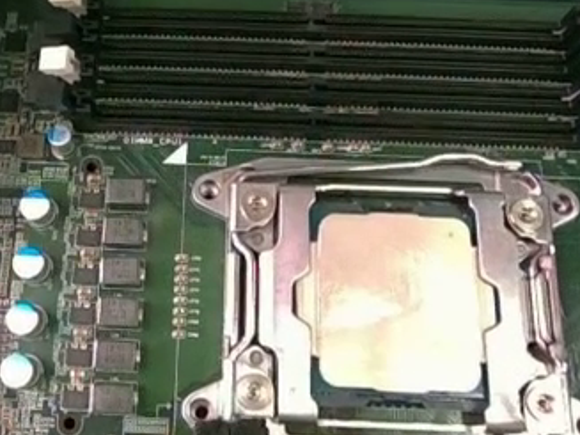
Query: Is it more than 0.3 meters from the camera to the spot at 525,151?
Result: No
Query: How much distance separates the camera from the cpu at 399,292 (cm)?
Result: About 18.0 centimeters from the camera.
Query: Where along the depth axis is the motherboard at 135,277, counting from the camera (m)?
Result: It's roughly 0.173 meters from the lens.
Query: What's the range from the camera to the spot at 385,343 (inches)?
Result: 6.9 inches or so.
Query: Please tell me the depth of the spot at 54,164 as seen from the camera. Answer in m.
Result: Looks like 0.184 meters.
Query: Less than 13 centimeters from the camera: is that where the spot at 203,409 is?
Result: No
